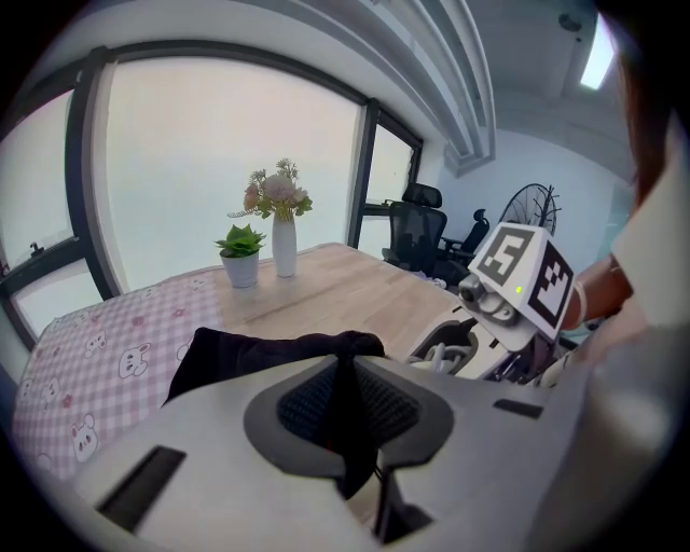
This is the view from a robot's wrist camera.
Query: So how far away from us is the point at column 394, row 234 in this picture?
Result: 1.303 meters.
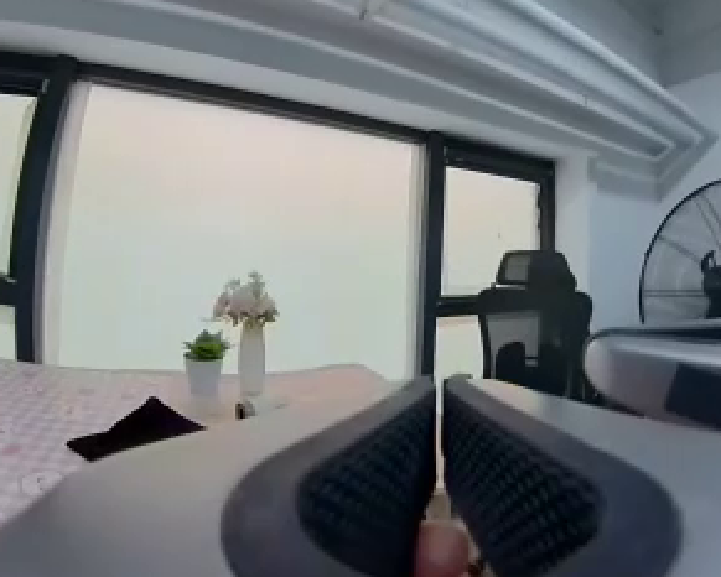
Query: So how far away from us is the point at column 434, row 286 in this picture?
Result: 1.866 meters.
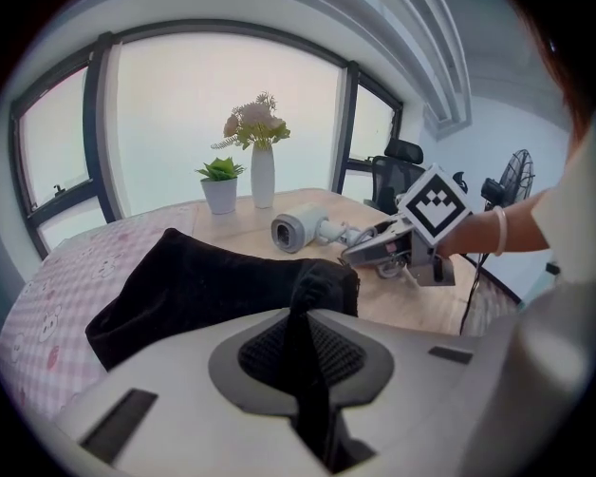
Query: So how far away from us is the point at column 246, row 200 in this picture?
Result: 0.509 meters.
